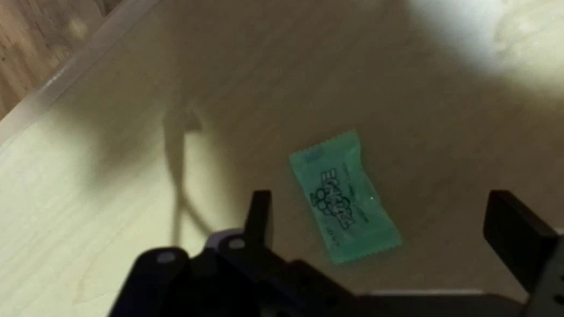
Q1. What length does the small mint-green wrapped packet have? [centimetres] Tell me briefly.
A1. Roughly 5.9 centimeters at its longest.

Q2. In this picture, how far from the camera is the small mint-green wrapped packet? [centimetres] Answer in a sentence.
A2. The depth is 19.2 centimeters.

Q3. 1.4 centimeters wide hole, the small mint-green wrapped packet pass or not
A3. No.

